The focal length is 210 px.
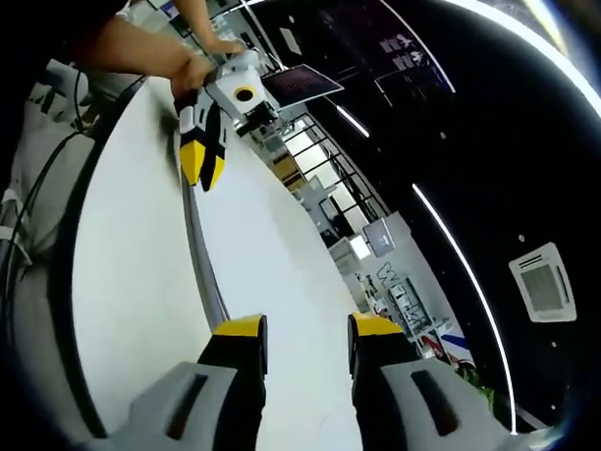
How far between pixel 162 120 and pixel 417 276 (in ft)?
18.22

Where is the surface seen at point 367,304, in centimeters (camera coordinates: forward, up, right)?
(259.8, -108.4, 92.2)

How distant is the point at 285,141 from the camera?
555.0 centimetres

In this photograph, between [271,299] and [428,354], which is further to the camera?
[428,354]

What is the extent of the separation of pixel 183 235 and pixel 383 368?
0.640 feet

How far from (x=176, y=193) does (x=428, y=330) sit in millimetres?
5517

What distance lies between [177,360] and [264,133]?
623.4 cm

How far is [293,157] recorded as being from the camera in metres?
5.46

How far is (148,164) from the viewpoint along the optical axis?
170mm

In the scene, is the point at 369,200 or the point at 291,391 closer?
the point at 291,391

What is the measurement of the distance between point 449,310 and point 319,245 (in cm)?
503.8

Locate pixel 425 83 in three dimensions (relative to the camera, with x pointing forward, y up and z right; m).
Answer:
(0.539, 0.547, 0.472)

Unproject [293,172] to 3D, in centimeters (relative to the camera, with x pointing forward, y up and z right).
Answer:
(558.2, 146.5, -20.7)

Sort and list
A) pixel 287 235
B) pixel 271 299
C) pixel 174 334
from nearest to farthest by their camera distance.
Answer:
pixel 174 334 < pixel 271 299 < pixel 287 235

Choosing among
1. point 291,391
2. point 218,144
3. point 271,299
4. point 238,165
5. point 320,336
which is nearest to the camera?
point 291,391

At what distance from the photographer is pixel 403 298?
4438 millimetres

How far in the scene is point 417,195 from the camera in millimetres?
3412

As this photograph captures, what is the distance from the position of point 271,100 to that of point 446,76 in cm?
70.4

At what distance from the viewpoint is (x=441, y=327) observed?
3746mm

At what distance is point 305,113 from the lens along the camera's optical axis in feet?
17.46

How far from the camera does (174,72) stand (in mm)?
201

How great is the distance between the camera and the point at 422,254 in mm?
4696

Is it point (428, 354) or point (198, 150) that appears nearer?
point (198, 150)
